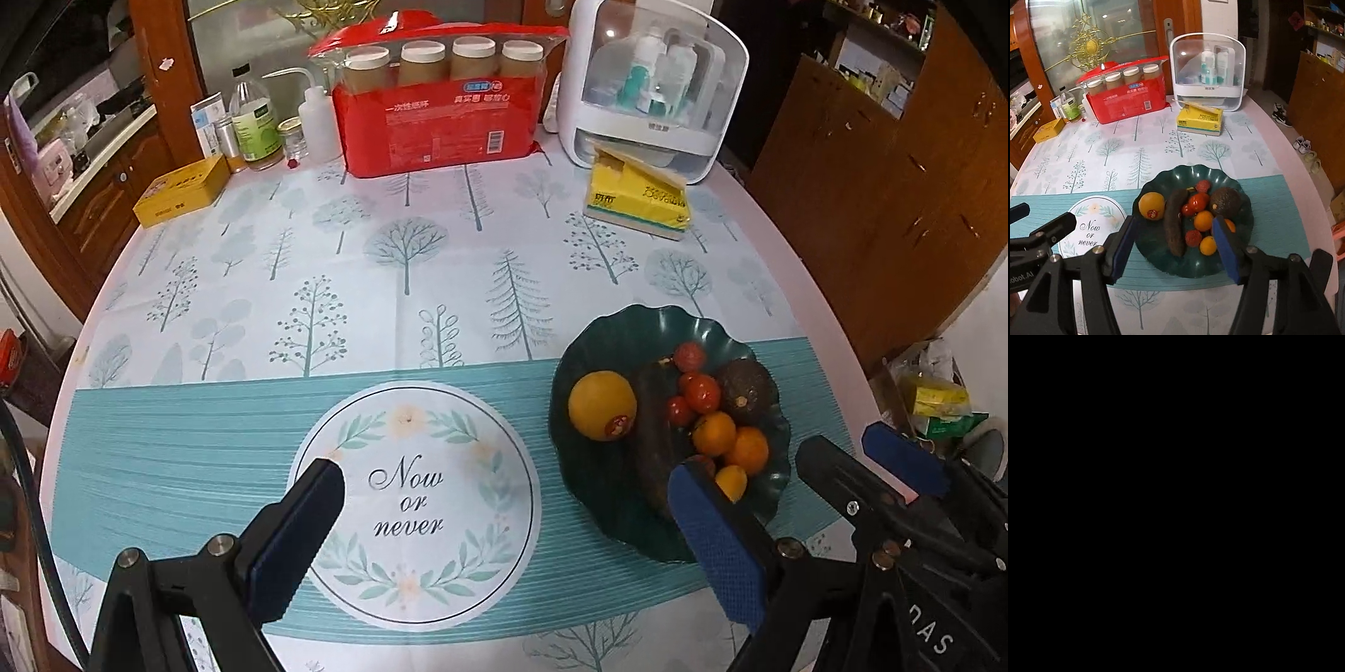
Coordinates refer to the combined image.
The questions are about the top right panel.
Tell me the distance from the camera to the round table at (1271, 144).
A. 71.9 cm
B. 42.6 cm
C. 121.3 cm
B.
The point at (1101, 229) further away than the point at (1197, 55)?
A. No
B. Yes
A.
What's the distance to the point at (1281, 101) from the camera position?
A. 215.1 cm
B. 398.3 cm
A.
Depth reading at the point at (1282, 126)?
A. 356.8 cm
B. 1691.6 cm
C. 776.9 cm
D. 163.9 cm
D.
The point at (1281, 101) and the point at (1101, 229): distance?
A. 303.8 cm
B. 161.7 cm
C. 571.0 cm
A.
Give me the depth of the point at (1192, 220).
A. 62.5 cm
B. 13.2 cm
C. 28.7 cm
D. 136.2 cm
C.
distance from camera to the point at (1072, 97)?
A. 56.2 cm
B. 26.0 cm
A.
